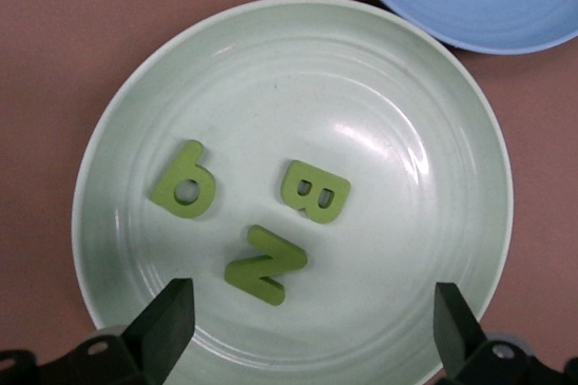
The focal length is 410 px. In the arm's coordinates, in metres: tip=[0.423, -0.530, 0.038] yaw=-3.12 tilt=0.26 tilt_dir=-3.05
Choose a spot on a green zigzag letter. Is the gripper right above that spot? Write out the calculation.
Green zigzag letter: at (249, 274)
Spot straight below the gripper: (301, 272)
Error right in the image: about -0.025 m
Error up in the image: about 0.001 m
Image right, in the arm's axes = (cos(yaw), sin(yaw)) = (cos(-3.12), sin(-3.12)) = (-1.000, -0.022)
Image up, in the arm's axes = (-sin(yaw), cos(yaw)) = (0.022, -1.000)
Move = error right * image right + error up * image up = -0.025 * (-1.000, -0.022) + 0.001 * (0.022, -1.000) = (0.025, 0.000) m
New position = tip + move = (0.423, -0.530) + (0.025, 0.000) = (0.448, -0.530) m
Distance to move = sqrt(0.025^2 + 0.000^2) = 0.025 m
Lined up (within 0.02 m)? 0.025 >= 0.02, so no
